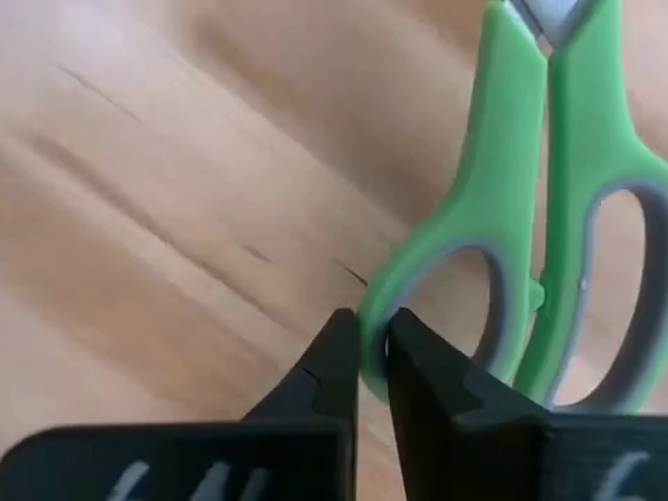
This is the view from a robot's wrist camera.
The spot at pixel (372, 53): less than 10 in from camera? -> Yes.
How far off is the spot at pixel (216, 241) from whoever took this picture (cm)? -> Along the camera's viewing axis, the spot at pixel (216, 241) is 13.1 cm out.
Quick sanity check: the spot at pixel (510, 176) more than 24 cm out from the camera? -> No.
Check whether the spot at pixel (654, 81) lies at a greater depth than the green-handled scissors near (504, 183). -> Yes.
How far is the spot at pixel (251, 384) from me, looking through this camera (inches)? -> The estimated depth of the spot at pixel (251, 384) from the camera is 5.5 in.
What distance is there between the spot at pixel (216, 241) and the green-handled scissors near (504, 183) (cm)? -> A straight line from the spot at pixel (216, 241) to the green-handled scissors near (504, 183) would be 8.0 cm long.
